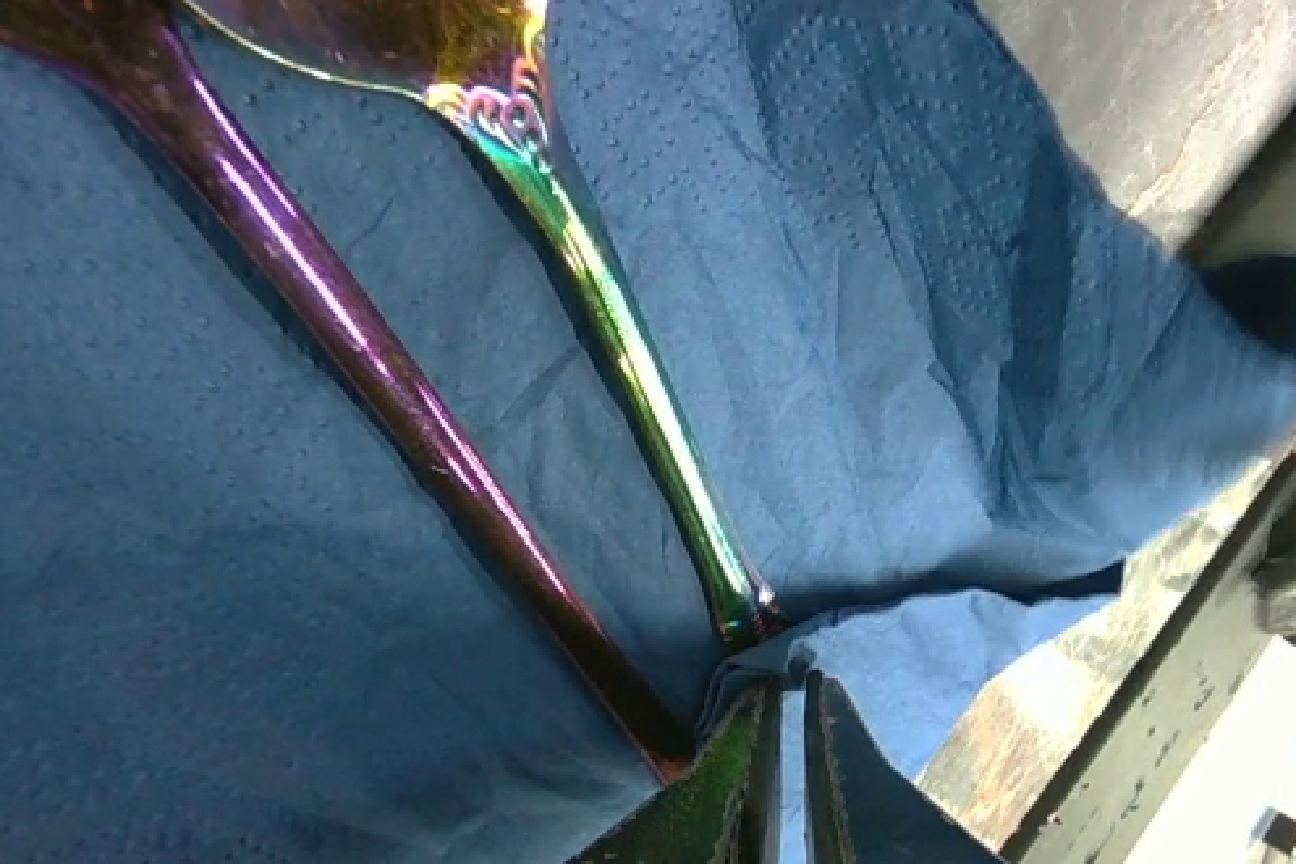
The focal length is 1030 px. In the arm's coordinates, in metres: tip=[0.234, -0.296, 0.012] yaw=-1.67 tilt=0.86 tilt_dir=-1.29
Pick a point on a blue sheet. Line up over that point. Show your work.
Blue sheet: at (812, 257)
Going straight down, the gripper lands at: (788, 702)
Error right in the picture ≈ 0.011 m
Error up in the picture ≈ 0.060 m
Picture right, in the arm's axes = (cos(yaw), sin(yaw)) = (cos(-1.67), sin(-1.67)) = (-0.099, -0.995)
Picture up, in the arm's axes = (-sin(yaw), cos(yaw)) = (0.995, -0.099)
Move = error right * picture right + error up * picture up = 0.011 * (-0.099, -0.995) + 0.060 * (0.995, -0.099) = (0.059, -0.017) m
New position = tip + move = (0.234, -0.296) + (0.059, -0.017) = (0.293, -0.313) m
Distance to move = sqrt(0.059^2 + (-0.017)^2) = 0.061 m
Lined up already (within 0.02 m)? 0.061 >= 0.02, so no
